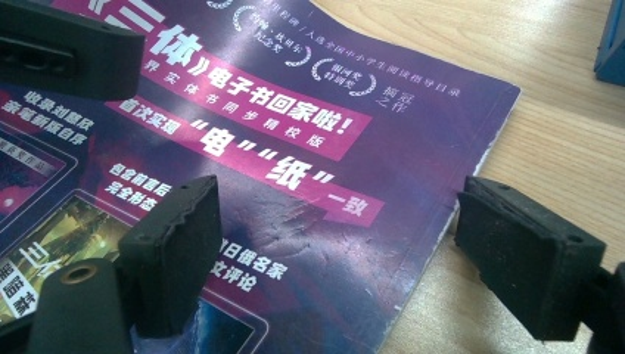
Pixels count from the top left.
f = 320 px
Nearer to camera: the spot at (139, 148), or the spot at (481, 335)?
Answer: The spot at (481, 335) is nearer.
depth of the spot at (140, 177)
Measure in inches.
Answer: I'd estimate 4.5 in.
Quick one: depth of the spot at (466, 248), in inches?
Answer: The depth is 3.6 in.
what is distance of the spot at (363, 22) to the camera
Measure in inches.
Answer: The depth is 6.4 in.
